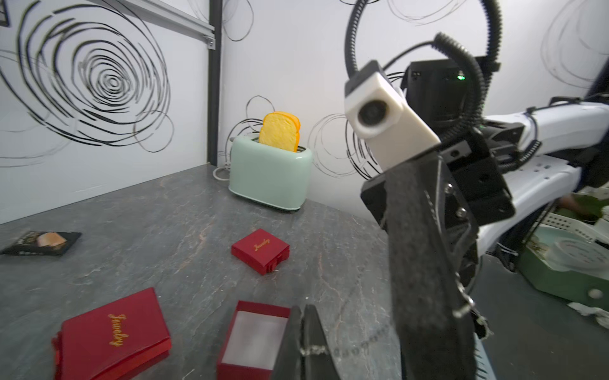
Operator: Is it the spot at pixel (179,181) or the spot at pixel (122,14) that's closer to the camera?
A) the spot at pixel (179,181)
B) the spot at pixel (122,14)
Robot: B
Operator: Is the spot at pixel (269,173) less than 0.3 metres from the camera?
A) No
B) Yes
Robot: A
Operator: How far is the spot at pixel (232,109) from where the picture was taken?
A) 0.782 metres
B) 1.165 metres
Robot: A
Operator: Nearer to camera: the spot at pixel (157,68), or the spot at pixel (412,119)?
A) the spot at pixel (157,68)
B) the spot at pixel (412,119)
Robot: B
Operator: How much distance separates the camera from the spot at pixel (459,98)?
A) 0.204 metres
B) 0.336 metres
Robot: A
